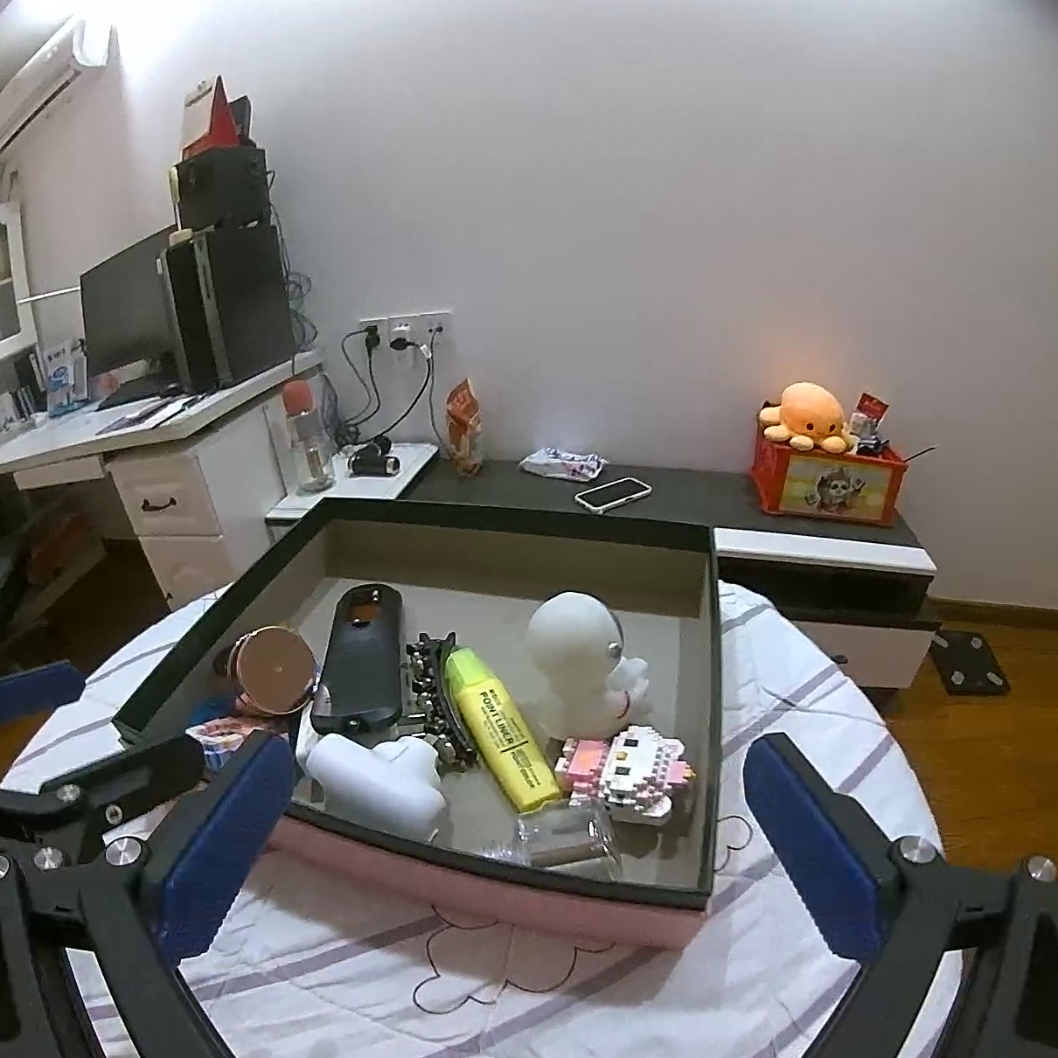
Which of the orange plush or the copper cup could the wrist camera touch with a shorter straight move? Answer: the copper cup
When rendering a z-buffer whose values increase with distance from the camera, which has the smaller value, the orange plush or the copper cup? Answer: the copper cup
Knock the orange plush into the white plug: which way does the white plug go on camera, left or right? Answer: left
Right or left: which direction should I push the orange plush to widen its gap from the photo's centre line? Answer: right
